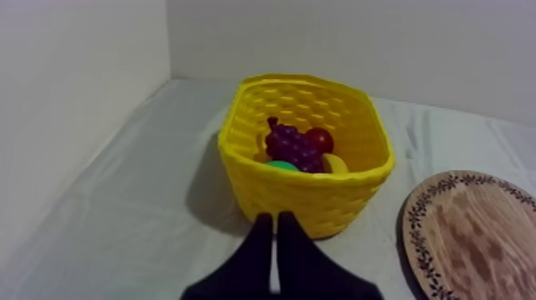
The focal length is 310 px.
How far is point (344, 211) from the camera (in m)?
0.326
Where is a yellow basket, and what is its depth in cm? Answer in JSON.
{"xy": [303, 195], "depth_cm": 29.5}
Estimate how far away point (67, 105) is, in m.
0.381
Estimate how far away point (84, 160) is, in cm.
43.3
